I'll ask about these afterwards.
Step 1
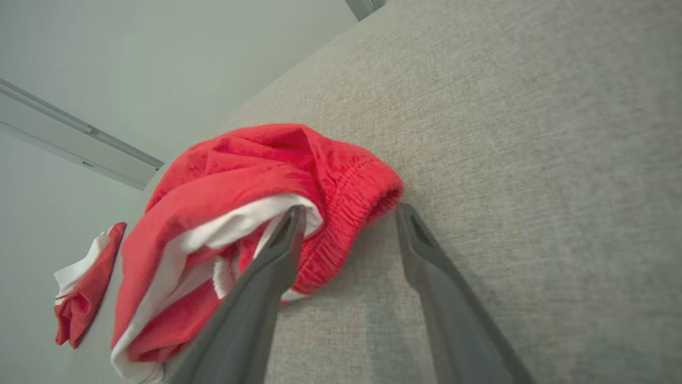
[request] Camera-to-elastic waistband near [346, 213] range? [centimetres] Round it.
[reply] 11 centimetres
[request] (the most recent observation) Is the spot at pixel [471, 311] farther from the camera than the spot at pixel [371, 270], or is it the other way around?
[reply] the spot at pixel [371, 270]
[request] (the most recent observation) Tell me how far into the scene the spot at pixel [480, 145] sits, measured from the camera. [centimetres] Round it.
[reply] 12 centimetres
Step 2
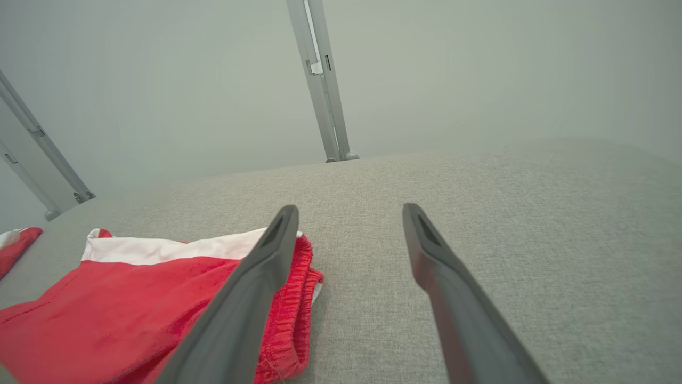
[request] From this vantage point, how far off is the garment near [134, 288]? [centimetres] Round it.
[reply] 22 centimetres
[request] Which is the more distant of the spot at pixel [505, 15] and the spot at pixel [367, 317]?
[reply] the spot at pixel [505, 15]
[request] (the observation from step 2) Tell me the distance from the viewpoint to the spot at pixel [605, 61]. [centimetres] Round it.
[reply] 52 centimetres
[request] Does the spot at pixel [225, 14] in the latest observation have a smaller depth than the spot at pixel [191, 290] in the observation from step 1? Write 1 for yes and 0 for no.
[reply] 0
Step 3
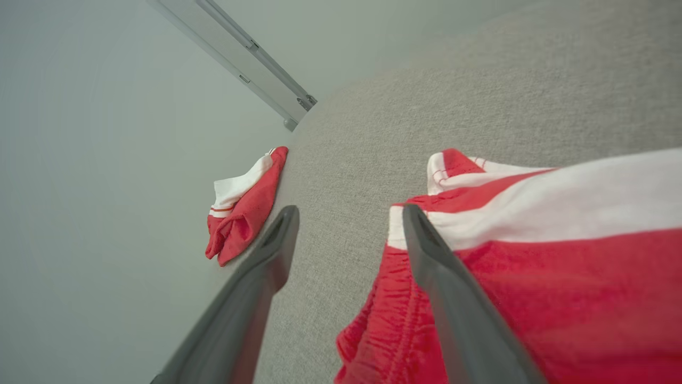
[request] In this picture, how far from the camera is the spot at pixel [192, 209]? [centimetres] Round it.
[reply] 80 centimetres
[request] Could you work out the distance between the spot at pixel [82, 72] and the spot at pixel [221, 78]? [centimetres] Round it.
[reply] 34 centimetres
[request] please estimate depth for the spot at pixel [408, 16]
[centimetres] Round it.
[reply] 55 centimetres
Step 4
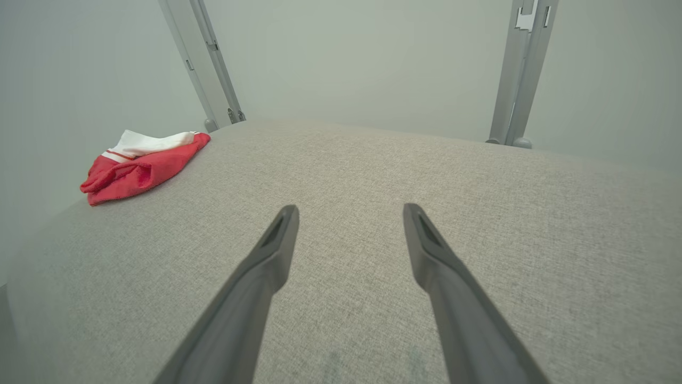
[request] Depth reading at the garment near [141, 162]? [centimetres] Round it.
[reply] 34 centimetres
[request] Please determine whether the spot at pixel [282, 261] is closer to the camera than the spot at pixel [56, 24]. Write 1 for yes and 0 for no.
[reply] 1
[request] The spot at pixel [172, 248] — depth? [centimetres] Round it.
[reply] 25 centimetres
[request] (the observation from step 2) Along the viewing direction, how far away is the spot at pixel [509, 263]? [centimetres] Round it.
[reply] 21 centimetres
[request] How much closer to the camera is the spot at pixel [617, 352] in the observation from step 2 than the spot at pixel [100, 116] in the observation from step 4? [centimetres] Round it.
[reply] 57 centimetres
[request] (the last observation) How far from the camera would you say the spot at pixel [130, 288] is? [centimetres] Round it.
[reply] 23 centimetres
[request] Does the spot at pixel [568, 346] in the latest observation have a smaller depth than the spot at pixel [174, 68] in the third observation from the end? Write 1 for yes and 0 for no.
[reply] 1
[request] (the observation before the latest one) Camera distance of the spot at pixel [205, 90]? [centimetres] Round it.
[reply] 80 centimetres
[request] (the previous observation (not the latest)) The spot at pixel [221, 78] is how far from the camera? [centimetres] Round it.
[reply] 82 centimetres
